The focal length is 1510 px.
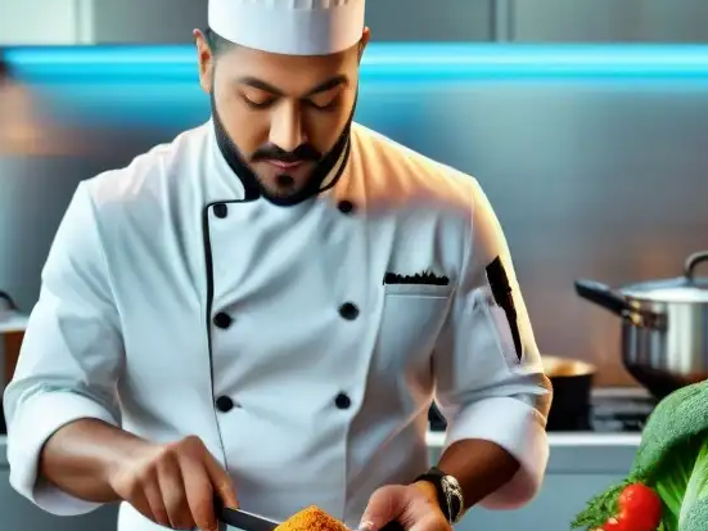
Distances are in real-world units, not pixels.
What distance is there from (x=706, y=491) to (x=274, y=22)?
32.5 inches

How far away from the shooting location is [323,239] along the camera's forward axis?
2.22 metres

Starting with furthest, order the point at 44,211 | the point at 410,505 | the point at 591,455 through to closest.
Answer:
the point at 44,211, the point at 591,455, the point at 410,505

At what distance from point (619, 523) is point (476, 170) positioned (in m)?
2.36

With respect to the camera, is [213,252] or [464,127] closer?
[213,252]

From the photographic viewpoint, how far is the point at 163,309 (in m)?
2.23

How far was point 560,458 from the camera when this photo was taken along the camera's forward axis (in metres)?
3.23

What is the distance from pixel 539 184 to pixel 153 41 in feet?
3.52

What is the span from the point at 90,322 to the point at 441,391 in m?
0.56

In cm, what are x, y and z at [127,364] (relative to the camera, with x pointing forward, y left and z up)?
(226, 34, -15)

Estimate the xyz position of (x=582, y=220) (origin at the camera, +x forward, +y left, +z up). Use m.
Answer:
(3.97, -0.60, 0.12)

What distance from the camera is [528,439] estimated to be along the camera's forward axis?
217 centimetres

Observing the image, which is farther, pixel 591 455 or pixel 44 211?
pixel 44 211

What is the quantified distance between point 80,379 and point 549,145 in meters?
2.08

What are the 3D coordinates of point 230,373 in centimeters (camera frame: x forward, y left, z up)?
(222, 18, -16)

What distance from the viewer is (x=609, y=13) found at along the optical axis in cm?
360

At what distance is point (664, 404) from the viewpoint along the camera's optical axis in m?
1.72

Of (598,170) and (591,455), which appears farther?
(598,170)

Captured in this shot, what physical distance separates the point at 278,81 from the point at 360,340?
1.54ft

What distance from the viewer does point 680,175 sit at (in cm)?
397

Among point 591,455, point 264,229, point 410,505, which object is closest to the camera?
point 410,505

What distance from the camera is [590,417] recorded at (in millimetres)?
3422

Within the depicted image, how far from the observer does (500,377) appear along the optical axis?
2238 millimetres
